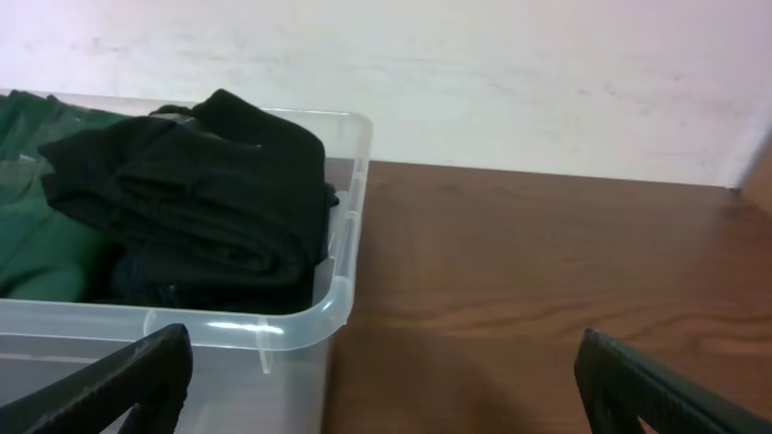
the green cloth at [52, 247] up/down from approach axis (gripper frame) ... down: 2.2 cm
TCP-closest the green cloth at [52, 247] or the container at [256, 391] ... the container
